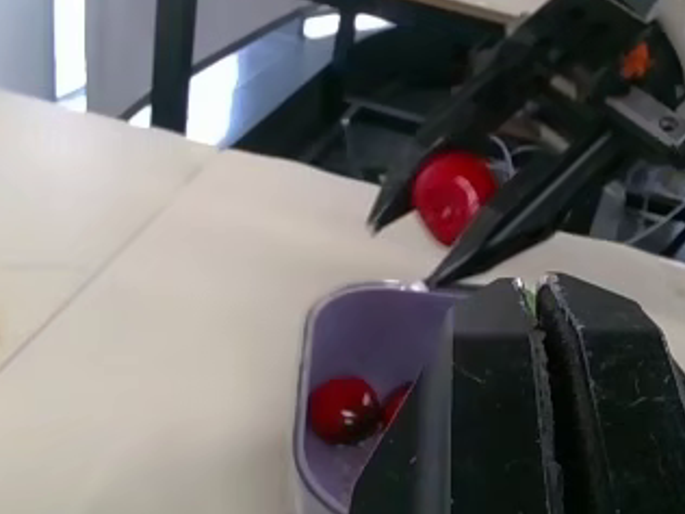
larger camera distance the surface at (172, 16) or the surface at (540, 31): the surface at (172, 16)
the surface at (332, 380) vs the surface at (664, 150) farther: the surface at (332, 380)
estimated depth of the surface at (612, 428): 2.5 in
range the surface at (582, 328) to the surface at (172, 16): 46.4 in
